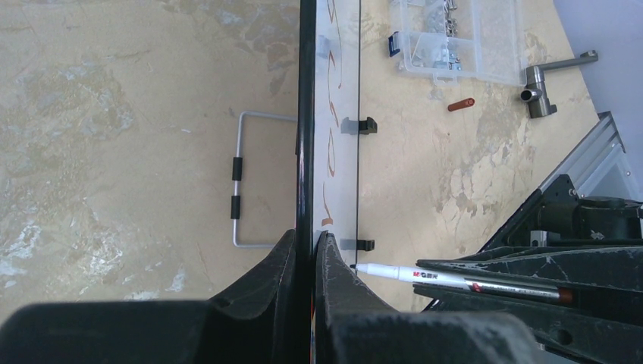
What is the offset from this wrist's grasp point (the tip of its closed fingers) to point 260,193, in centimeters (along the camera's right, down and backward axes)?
(-6.9, -1.5, -23.2)

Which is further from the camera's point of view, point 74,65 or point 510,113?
point 510,113

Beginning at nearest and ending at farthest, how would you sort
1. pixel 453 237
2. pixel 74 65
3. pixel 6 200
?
pixel 6 200 → pixel 74 65 → pixel 453 237

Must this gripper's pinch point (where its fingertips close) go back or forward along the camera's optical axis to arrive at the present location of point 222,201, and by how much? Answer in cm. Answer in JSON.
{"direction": "forward", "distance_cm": 21.5}

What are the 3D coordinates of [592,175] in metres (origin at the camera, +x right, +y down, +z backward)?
(0.534, -0.019, -0.645)

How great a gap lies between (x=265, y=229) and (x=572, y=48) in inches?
27.19

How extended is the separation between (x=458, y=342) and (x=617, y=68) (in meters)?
0.836

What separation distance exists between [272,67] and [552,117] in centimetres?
53.2

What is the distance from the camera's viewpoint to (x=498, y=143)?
0.542 metres

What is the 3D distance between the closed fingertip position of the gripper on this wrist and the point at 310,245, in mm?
27

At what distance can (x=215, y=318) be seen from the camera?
38mm

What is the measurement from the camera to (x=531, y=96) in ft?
1.793

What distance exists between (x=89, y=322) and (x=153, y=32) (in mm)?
387

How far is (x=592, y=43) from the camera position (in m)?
0.622

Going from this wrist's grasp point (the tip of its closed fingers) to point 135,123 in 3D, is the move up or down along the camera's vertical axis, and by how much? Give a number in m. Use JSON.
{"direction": "up", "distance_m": 0.087}

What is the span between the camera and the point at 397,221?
0.459 metres

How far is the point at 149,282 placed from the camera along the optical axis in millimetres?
333

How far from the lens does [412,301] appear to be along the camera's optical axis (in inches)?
18.48

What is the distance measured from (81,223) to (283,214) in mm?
201

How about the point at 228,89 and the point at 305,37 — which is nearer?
the point at 305,37

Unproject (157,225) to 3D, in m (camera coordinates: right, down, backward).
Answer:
(-0.175, 0.042, -0.337)

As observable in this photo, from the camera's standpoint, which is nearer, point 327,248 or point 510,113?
point 327,248

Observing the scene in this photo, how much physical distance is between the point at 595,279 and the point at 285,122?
1.058 feet

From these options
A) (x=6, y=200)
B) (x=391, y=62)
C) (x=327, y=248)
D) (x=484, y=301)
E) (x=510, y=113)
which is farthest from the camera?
(x=510, y=113)

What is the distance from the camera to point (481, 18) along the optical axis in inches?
20.99

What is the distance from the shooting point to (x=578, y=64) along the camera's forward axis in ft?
2.016

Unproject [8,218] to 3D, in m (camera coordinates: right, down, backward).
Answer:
(-0.286, 0.030, -0.290)
